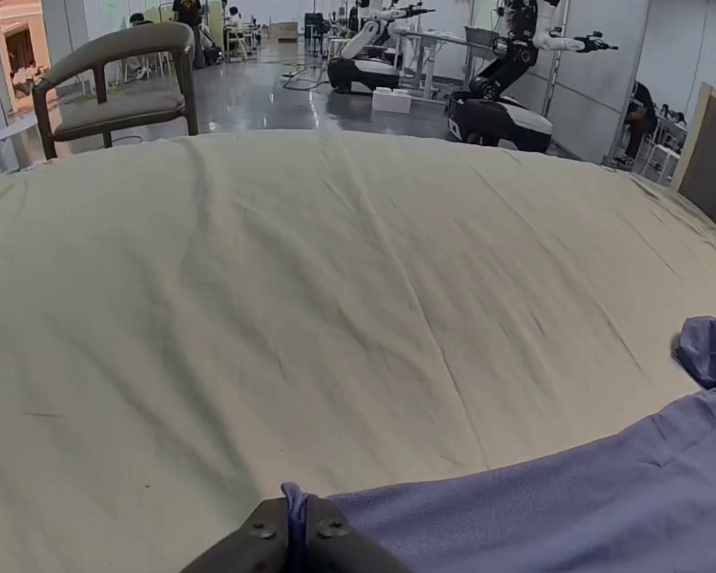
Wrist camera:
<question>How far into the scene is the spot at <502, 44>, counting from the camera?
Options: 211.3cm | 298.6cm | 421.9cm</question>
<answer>211.3cm</answer>
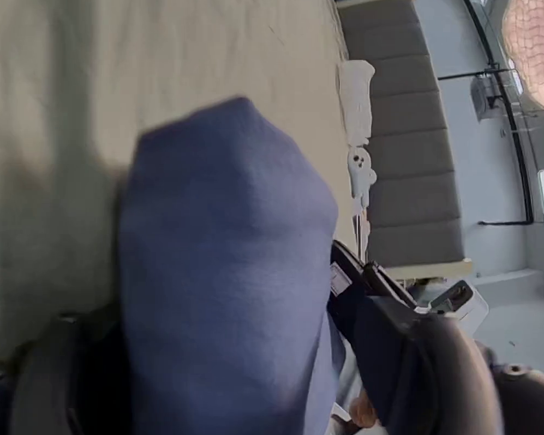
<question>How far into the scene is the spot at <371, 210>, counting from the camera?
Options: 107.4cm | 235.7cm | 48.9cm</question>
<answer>107.4cm</answer>
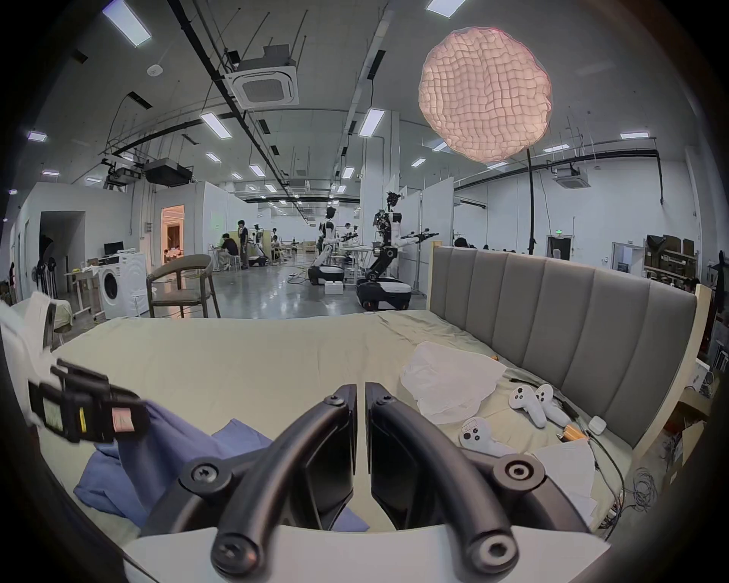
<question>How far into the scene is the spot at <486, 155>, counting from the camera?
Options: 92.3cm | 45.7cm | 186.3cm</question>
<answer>92.3cm</answer>
